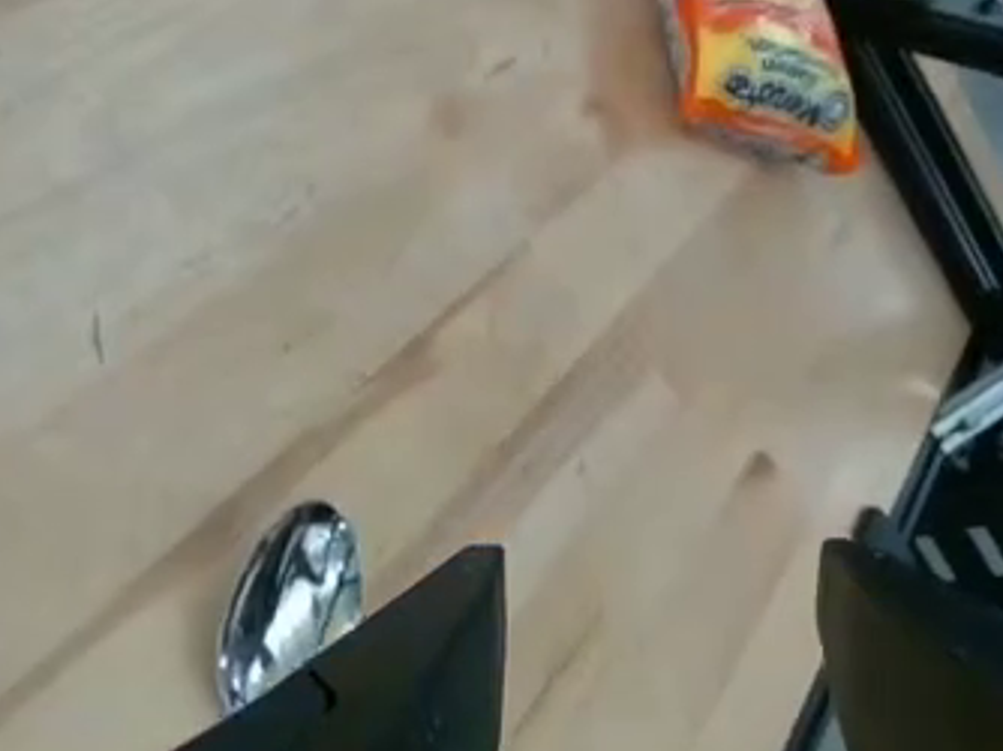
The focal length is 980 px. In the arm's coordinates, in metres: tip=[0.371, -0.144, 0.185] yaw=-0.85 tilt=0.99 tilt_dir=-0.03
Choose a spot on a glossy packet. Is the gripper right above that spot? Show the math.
Glossy packet: at (761, 76)
Spot straight below the gripper: (60, 650)
Offset right in the image ≈ 0.257 m
Offset up in the image ≈ 0.272 m
Image right, in the arm's axes = (cos(yaw), sin(yaw)) = (cos(-0.85), sin(-0.85)) = (0.660, -0.751)
Image up, in the arm's axes = (-sin(yaw), cos(yaw)) = (0.751, 0.660)
Move = offset right × image right + offset up × image up = 0.257 × (0.660, -0.751) + 0.272 × (0.751, 0.660) = (0.374, -0.013) m
New position = tip + move = (0.371, -0.144) + (0.374, -0.013) = (0.745, -0.157) m
Length of the move = √(0.374² + (-0.013)²) = 0.374 m
Lined up (within 0.02 m)? 0.374 ≥ 0.02, so no
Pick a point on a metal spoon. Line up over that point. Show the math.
Metal spoon: at (295, 605)
Spot straight below the gripper: (60, 650)
Offset right in the image ≈ 0.048 m
Offset up in the image ≈ 0.012 m
Image right, in the arm's axes = (cos(yaw), sin(yaw)) = (cos(-0.85), sin(-0.85)) = (0.660, -0.751)
Image up, in the arm's axes = (-sin(yaw), cos(yaw)) = (0.751, 0.660)
Move = offset right × image right + offset up × image up = 0.048 × (0.660, -0.751) + 0.012 × (0.751, 0.660) = (0.041, -0.028) m
New position = tip + move = (0.371, -0.144) + (0.041, -0.028) = (0.412, -0.172) m
Length of the move = √(0.041² + (-0.028)²) = 0.050 m
Lined up to begin with (within 0.02 m)? 0.050 ≥ 0.02, so no
